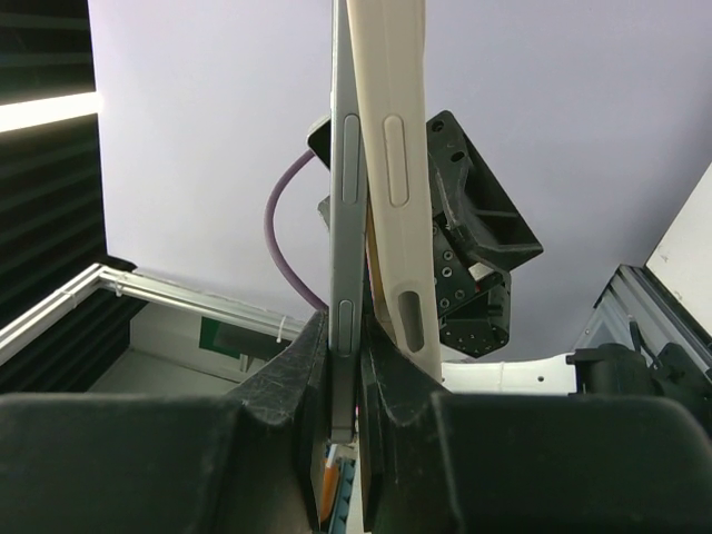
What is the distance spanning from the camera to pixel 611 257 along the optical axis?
0.715 meters

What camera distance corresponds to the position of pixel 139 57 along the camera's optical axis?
66.5 centimetres

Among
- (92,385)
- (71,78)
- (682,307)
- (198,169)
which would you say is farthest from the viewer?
(92,385)

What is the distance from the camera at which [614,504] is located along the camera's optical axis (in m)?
0.029

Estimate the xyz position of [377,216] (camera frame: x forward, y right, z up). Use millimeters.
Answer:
(96, 5, 11)

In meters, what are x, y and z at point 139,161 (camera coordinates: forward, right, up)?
(0.748, -0.368, 0.178)

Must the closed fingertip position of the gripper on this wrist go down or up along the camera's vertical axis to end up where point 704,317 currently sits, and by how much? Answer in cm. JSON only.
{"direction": "down", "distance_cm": 4.4}

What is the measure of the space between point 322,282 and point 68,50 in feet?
8.053

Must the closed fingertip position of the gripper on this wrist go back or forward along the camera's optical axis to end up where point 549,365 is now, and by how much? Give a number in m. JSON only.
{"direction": "forward", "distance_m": 0.350}

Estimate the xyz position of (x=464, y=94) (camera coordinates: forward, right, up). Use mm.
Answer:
(629, 160, 247)

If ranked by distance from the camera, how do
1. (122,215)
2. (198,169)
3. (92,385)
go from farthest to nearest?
(92,385) > (122,215) > (198,169)

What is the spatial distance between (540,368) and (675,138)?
40.3 centimetres

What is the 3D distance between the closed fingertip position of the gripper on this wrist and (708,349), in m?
0.555

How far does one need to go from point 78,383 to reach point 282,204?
291.9cm

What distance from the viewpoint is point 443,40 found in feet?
1.972

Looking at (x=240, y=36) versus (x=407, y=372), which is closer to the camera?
(x=407, y=372)

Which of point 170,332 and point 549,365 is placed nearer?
point 549,365

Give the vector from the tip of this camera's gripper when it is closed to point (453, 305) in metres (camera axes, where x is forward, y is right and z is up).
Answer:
(0.108, 0.061, -0.005)

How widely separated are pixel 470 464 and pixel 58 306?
2.908ft

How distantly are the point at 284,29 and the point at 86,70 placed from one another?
2.491 metres

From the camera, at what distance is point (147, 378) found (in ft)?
10.440

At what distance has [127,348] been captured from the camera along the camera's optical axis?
10.937 ft

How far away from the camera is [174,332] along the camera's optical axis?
125.19 inches

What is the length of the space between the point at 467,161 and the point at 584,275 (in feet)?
1.960

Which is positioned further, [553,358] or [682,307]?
[682,307]

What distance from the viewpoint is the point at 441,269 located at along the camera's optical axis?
25.9 cm

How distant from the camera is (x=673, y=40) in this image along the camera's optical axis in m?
0.563
